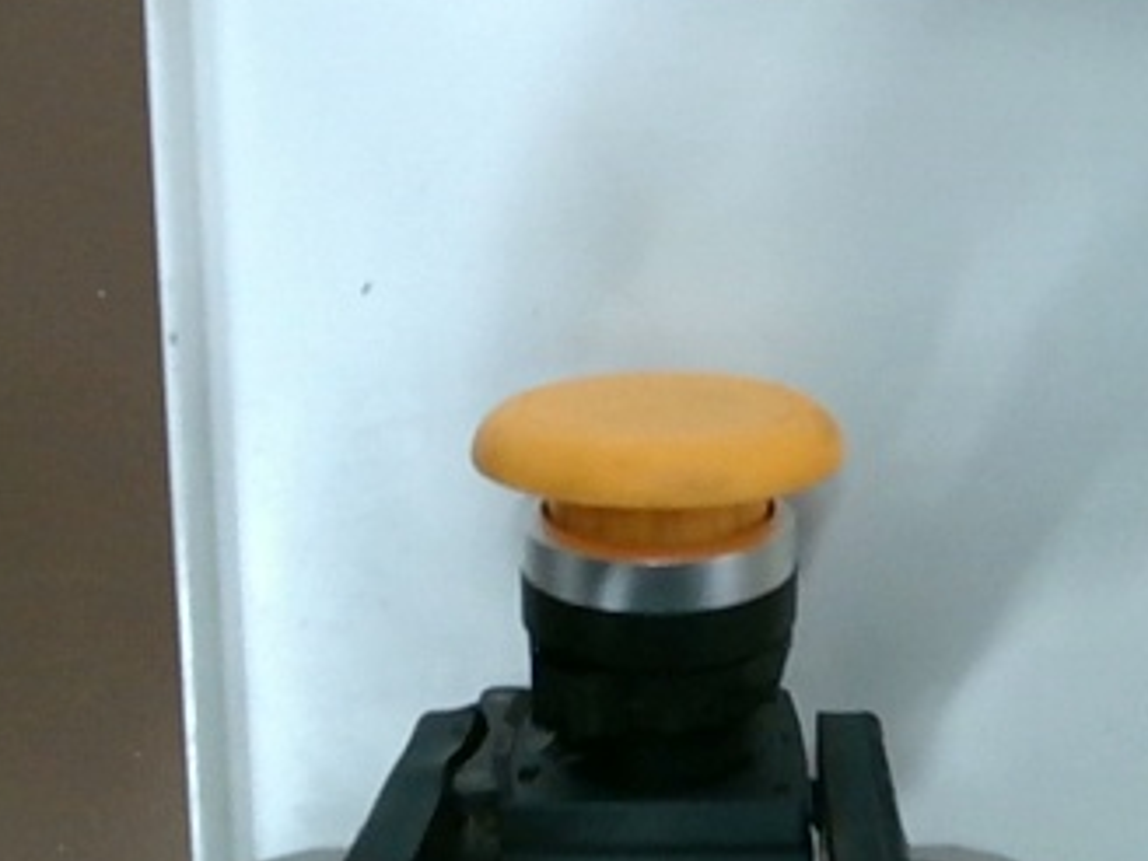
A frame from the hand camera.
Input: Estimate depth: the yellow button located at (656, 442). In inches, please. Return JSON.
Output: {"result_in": 5.4}
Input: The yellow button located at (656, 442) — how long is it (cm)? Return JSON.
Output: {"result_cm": 3.6}
